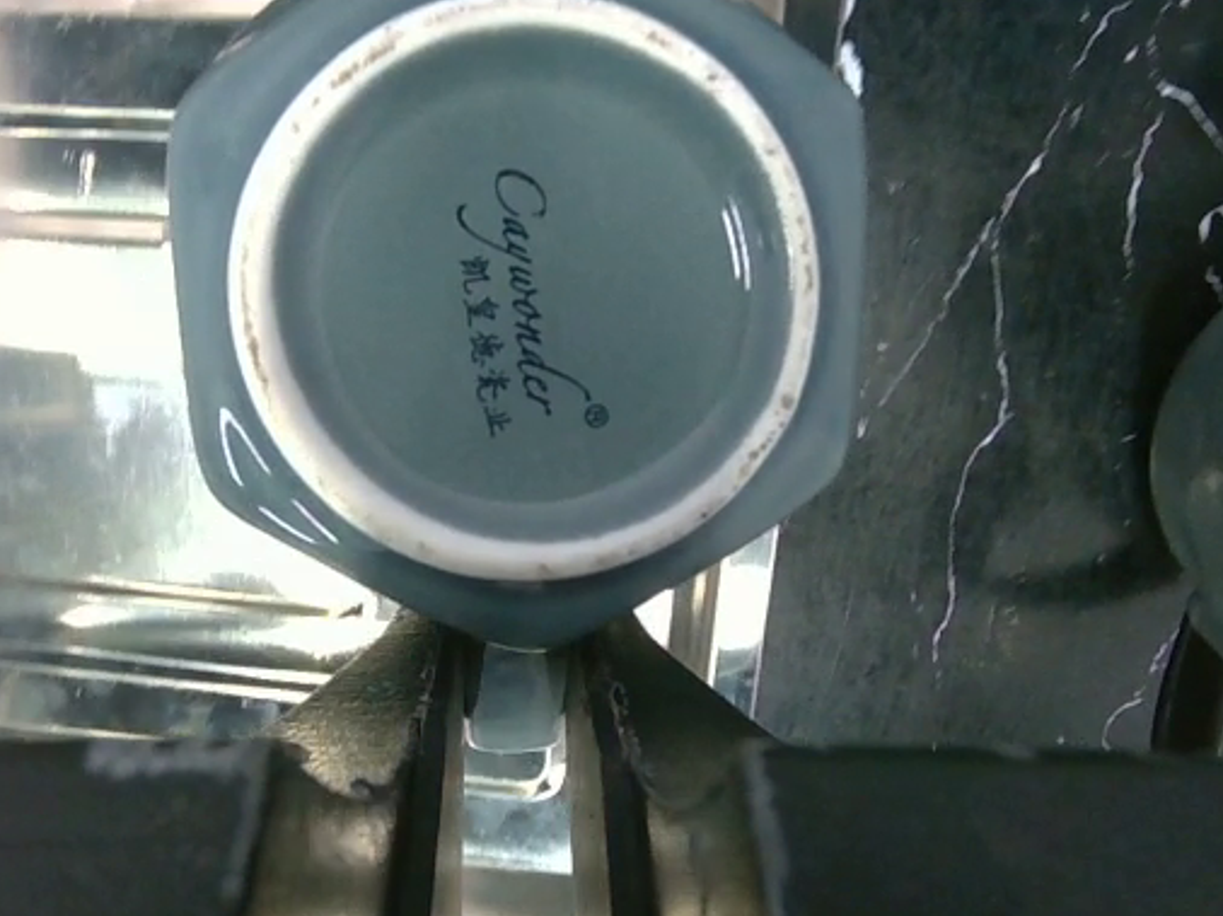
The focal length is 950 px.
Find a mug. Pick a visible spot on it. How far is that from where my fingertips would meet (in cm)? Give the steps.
Where the fingertips would meet: pixel (520, 581), depth ≈ 14.9 cm
Mug: pixel (518, 194), depth ≈ 7.3 cm
Forward = object depth - fingertip depth = 7.3 - 14.9 = -7.6 cm
Right of the fingertips ≈ 0.1 cm
Down from the fingertips ≈ -4.0 cm
Distance = √(forward² + right² + down²) = √((-7.6)² + 0.1² + (-4.0)²) = 8.6 cm
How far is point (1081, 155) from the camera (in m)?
0.173
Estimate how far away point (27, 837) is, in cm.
3.2
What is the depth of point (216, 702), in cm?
23.2
